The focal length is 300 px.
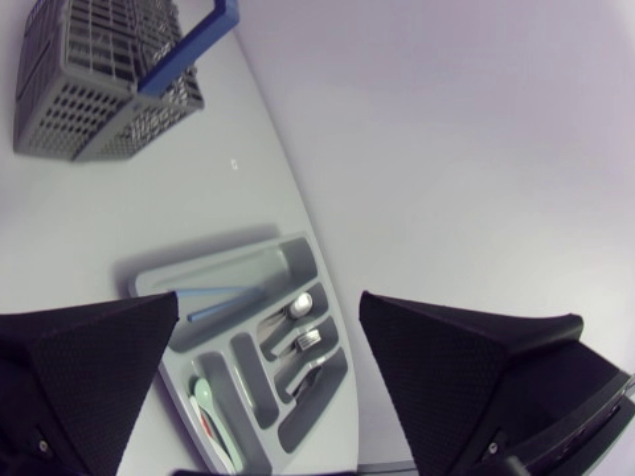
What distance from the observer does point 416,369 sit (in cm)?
7.2

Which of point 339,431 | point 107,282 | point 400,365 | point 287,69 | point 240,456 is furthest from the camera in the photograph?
point 287,69

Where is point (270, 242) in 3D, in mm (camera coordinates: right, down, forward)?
(-65, 7, 417)

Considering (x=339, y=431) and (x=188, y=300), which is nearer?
(x=188, y=300)

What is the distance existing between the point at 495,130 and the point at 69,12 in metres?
0.771

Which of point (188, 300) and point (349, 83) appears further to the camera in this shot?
point (349, 83)

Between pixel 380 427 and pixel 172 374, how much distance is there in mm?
804

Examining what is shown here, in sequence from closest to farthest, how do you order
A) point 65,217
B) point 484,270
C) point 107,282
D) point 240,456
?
point 65,217, point 107,282, point 240,456, point 484,270

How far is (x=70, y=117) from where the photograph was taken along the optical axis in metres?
0.156

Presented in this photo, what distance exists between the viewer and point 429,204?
0.672 metres

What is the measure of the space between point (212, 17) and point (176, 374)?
0.921ft

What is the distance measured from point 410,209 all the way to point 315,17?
0.575 metres

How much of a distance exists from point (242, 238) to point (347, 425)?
48.8cm

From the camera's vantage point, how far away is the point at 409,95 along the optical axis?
64.1 cm

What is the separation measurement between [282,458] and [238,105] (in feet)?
2.130

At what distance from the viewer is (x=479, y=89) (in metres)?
0.582

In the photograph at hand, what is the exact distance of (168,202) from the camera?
326 mm

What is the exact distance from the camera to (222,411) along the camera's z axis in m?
0.284

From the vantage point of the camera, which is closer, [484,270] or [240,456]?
[240,456]

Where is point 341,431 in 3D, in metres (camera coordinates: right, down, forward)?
(0.069, 0.423, 0.560)

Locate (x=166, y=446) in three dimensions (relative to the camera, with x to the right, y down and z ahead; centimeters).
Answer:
(-13.5, 20.5, 21.0)

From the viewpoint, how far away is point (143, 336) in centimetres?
7.1

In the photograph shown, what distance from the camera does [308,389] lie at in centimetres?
47.9
